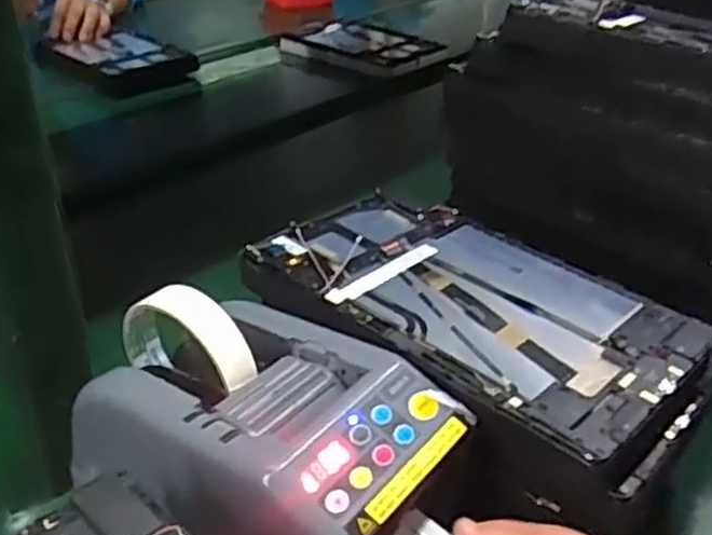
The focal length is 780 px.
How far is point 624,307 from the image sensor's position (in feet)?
1.474

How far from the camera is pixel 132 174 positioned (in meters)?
2.231

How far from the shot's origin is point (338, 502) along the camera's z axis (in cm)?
32.3

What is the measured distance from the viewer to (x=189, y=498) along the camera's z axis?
1.206 ft

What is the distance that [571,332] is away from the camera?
426mm

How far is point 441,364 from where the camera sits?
0.388 m

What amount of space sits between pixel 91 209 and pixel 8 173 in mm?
1866

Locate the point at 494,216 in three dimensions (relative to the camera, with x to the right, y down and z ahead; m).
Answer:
(0.121, -0.044, 0.680)

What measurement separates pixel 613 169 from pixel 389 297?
0.790ft

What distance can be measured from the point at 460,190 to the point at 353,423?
381 millimetres

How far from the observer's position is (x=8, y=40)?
1.165ft

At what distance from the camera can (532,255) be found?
0.495 metres

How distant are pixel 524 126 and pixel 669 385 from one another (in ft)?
0.945

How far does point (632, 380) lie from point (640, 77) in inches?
10.15

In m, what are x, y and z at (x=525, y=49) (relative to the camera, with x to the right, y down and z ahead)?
(0.128, -0.164, 0.590)

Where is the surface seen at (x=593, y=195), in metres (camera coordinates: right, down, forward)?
(0.181, -0.054, 0.596)

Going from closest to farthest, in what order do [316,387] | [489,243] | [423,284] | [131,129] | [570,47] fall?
[316,387]
[423,284]
[489,243]
[570,47]
[131,129]

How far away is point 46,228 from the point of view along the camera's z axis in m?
0.403

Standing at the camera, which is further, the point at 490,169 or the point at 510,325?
the point at 490,169

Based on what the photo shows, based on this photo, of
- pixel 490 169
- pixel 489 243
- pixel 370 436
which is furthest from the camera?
pixel 490 169

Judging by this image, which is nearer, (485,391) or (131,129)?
(485,391)

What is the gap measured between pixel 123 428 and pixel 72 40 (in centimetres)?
106.1

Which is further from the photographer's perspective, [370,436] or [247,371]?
[247,371]
